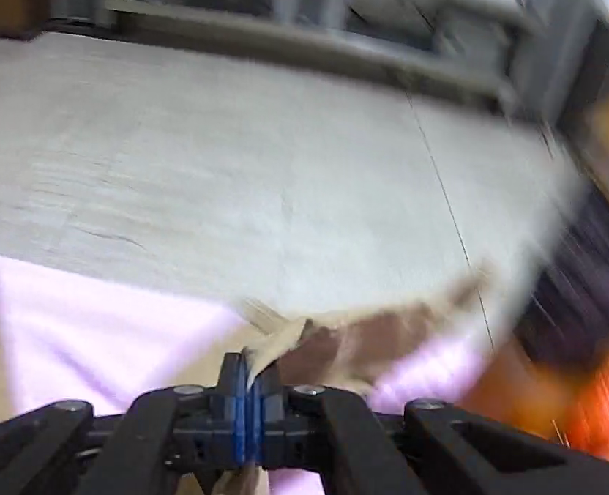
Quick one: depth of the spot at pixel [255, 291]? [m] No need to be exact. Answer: About 1.00 m
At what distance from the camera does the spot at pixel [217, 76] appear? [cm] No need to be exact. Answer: About 180 cm
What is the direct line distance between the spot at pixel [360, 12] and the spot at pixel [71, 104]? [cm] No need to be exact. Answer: About 124 cm
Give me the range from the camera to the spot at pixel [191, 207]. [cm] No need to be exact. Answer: About 117 cm
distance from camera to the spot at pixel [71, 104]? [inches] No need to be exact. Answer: About 57 in
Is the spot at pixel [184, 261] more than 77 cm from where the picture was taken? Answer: Yes
